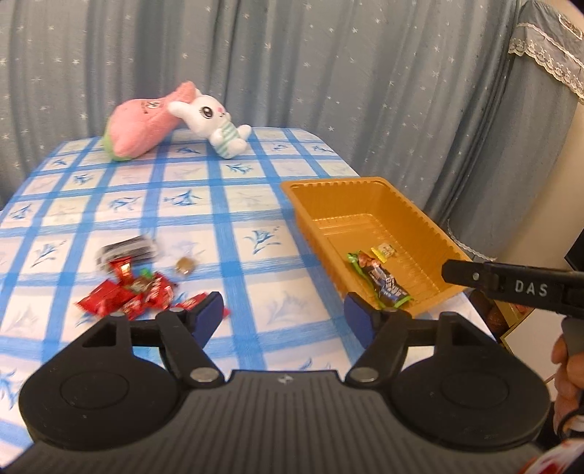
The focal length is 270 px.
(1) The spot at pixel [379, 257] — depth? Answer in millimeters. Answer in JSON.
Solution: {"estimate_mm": 394}
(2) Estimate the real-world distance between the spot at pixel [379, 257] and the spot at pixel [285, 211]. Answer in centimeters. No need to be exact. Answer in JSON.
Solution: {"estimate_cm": 17}
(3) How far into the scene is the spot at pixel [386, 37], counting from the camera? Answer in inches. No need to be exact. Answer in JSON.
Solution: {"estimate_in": 29}
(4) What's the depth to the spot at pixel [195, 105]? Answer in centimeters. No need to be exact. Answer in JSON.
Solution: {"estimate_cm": 50}
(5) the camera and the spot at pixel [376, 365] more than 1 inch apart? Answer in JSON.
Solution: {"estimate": true}
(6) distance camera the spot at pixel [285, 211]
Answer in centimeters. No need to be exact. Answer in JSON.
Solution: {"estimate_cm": 46}
